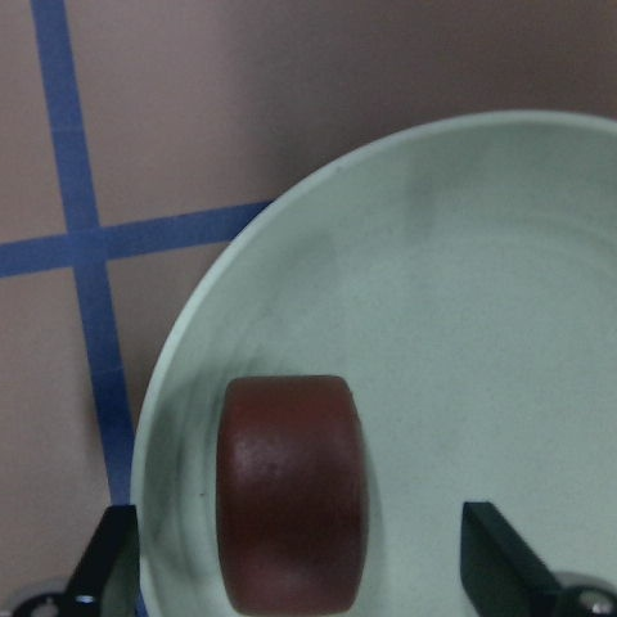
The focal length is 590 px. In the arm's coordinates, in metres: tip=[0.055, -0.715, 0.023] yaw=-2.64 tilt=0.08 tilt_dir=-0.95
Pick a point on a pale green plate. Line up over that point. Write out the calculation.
Pale green plate: at (477, 283)
Where the gripper would land: (296, 523)
Offset right in the image ~ 0.054 m
Offset up in the image ~ 0.064 m
Image right, in the arm's axes = (cos(yaw), sin(yaw)) = (cos(-2.64), sin(-2.64)) = (-0.877, -0.481)
Image up, in the arm's axes = (-sin(yaw), cos(yaw)) = (0.481, -0.877)
Move = offset right * image right + offset up * image up = 0.054 * (-0.877, -0.481) + 0.064 * (0.481, -0.877) = (-0.017, -0.082) m
Goal = tip + move = (0.055, -0.715) + (-0.017, -0.082) = (0.038, -0.797) m
Length of the move = sqrt((-0.017)**2 + (-0.082)**2) = 0.084 m
Lined up to begin with (within 0.02 m)? 0.084 >= 0.02, so no
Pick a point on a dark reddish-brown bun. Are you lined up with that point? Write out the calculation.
Dark reddish-brown bun: at (293, 496)
Where the gripper would land: (296, 523)
Offset right in the image ~ -0.002 m
Offset up in the image ~ 0.015 m
Image right, in the arm's axes = (cos(yaw), sin(yaw)) = (cos(-2.64), sin(-2.64)) = (-0.877, -0.481)
Image up, in the arm's axes = (-sin(yaw), cos(yaw)) = (0.481, -0.877)
Move = offset right * image right + offset up * image up = -0.002 * (-0.877, -0.481) + 0.015 * (0.481, -0.877) = (0.009, -0.012) m
Goal = tip + move = (0.055, -0.715) + (0.009, -0.012) = (0.064, -0.727) m
Length of the move = sqrt(0.009**2 + (-0.012)**2) = 0.015 m
Lined up (within 0.02 m)? 0.015 < 0.02, so yes
